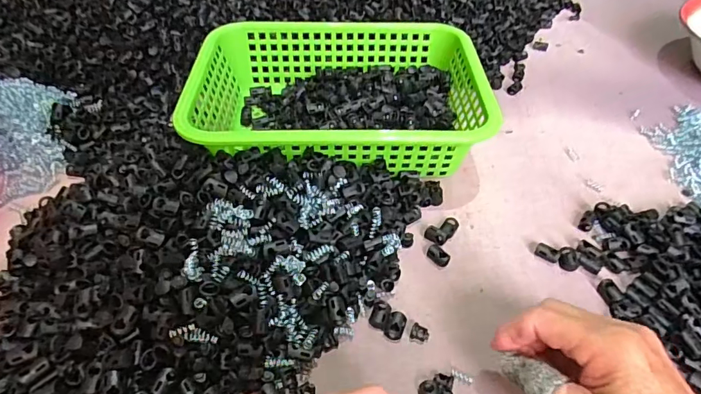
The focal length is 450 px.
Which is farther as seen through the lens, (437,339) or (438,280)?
(438,280)

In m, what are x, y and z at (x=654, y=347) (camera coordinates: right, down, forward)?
(0.160, 0.079, 0.236)

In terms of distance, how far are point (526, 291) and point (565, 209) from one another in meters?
0.116

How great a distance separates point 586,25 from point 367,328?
660 millimetres

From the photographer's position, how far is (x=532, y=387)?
25.9 centimetres

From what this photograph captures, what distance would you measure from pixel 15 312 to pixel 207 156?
18.6cm

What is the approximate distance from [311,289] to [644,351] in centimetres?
21.2

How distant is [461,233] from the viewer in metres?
0.417

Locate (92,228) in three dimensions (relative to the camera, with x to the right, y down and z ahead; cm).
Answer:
(-20.7, 2.5, 36.0)

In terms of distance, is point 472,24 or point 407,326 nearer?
point 407,326

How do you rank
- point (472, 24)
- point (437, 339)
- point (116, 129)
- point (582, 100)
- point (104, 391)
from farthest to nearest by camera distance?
point (472, 24)
point (582, 100)
point (116, 129)
point (437, 339)
point (104, 391)

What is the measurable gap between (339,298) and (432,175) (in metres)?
0.176

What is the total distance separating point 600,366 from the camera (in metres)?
0.232

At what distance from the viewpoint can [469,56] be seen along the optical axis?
0.493 m

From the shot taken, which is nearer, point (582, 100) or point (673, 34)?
point (582, 100)

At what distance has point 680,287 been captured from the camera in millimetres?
356

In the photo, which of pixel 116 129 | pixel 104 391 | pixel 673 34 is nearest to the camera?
pixel 104 391

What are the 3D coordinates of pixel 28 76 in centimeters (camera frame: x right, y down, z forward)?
(-39.9, -14.9, 55.7)

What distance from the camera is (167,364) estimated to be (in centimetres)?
29.8

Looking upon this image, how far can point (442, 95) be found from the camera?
0.516 meters

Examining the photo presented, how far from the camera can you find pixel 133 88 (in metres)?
0.552

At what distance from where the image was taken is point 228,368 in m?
0.307

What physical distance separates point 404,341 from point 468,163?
221 millimetres
